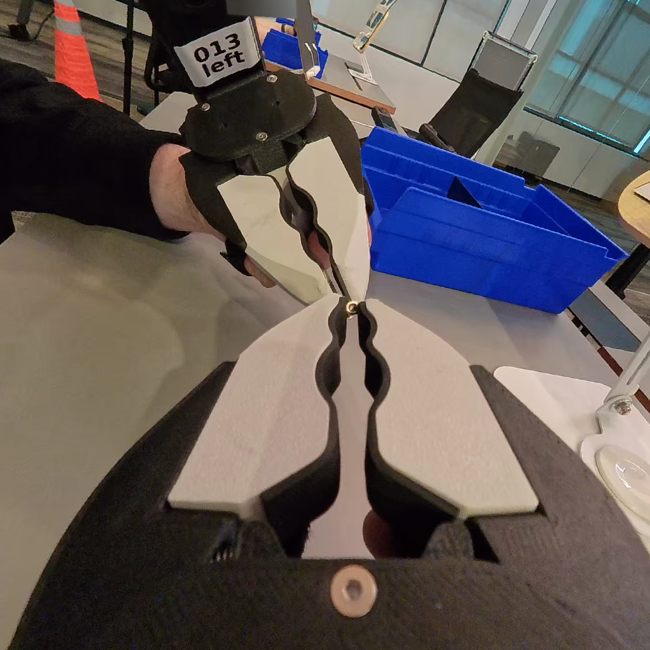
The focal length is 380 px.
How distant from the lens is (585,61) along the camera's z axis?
4.393 metres

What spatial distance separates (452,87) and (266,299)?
18.405 feet

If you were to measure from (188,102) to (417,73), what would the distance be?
498.7cm

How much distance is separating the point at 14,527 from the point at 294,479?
168 millimetres

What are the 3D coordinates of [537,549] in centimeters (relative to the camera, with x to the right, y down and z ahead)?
(3.3, 3.5, 5.7)

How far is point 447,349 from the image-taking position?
0.099 metres

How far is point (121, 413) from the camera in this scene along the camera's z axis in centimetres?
21.8

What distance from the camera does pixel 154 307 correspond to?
0.938 ft

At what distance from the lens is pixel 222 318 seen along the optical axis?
29.7 centimetres

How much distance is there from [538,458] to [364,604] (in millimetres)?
42

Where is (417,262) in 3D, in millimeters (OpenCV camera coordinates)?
(103, -69, 410)

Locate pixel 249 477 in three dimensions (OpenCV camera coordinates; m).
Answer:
(-0.013, 0.027, 0.070)

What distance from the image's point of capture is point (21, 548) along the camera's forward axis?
164 millimetres

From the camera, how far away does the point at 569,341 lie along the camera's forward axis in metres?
0.431

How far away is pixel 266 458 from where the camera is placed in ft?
0.240

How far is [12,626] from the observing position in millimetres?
147

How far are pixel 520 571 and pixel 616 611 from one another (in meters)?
0.012
